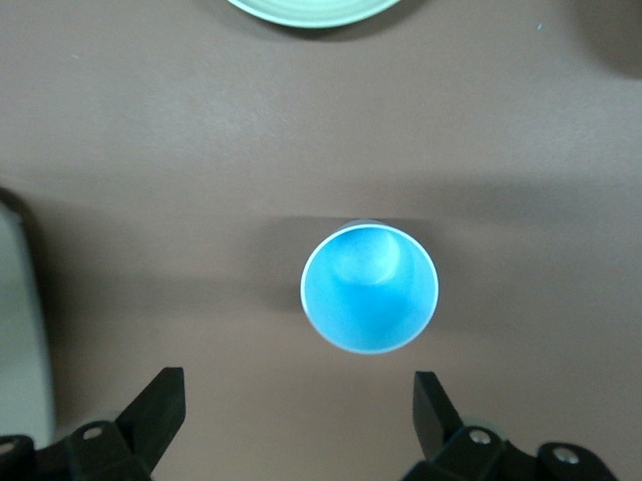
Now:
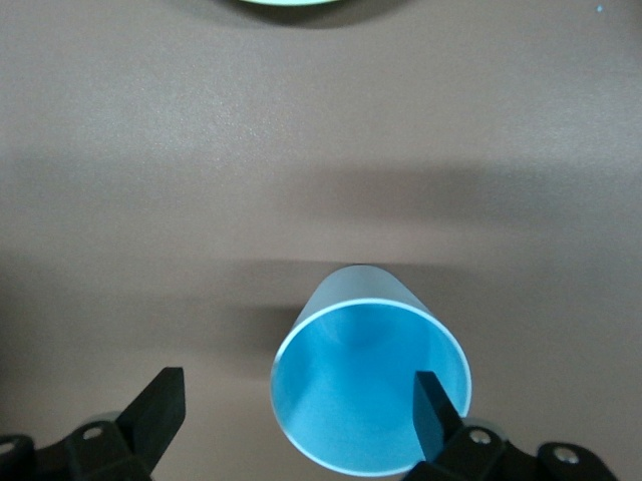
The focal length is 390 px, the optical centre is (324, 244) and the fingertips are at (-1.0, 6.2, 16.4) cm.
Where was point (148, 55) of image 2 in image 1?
[208, 62]
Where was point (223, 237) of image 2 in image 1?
[260, 200]
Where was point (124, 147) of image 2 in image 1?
[188, 130]
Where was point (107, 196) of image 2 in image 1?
[173, 168]
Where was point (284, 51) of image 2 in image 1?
[307, 58]
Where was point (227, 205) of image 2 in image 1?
[264, 175]
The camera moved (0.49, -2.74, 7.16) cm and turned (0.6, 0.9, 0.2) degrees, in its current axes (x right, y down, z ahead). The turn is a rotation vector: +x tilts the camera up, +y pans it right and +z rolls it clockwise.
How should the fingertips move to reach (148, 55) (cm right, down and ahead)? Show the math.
Same point in image 1: (208, 62)
Lens distortion: small
With the camera's turn undone = (208, 62) rotated by (-0.6, -0.9, -0.2) degrees = (201, 67)
Disparity in x = 201 - 148 = 53 px
Pixels from centre = 201 - 324 = -123 px
Depth = (focal length × move right - pixels from centre × move ahead) / disparity = (390 × 0.49 - (-123) × 7.16) / 53 = (191.1 - (-880.68)) / 53 = 1071.78 / 53 = 20.2 cm
Right of the camera = (x - centre x) × depth / focal length = (148 - 324) × 20.2 / 390 = -9.1 cm
Down from the camera = (y - centre y) × depth / focal length = (55 - 244) × 20.2 / 390 = -9.8 cm
Offset = (right, down, depth) - fingertips = (-9.1, -9.8, 20.2) - (-1.0, 6.2, 16.4) = (-8.1, -16.0, 3.8) cm
Would the fingertips close on that exact spot? no
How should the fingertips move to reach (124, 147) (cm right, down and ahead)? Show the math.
Same point in image 1: (188, 130)
Lens distortion: small
With the camera's turn undone = (188, 130) rotated by (-0.6, -0.9, -0.2) degrees = (181, 134)
Disparity in x = 181 - 124 = 57 px
Pixels from centre = 181 - 324 = -143 px
Depth = (focal length × move right - pixels from centre × move ahead) / disparity = (390 × 0.49 - (-143) × 7.16) / 57 = (191.1 - (-1023.88)) / 57 = 1214.98 / 57 = 21.3 cm
Right of the camera = (x - centre x) × depth / focal length = (124 - 324) × 21.3 / 390 = -10.9 cm
Down from the camera = (y - centre y) × depth / focal length = (147 - 244) × 21.3 / 390 = -5.3 cm
Offset = (right, down, depth) - fingertips = (-10.9, -5.3, 21.3) - (-1.0, 6.2, 16.4) = (-9.9, -11.5, 4.9) cm
Would the fingertips close on that exact spot? no
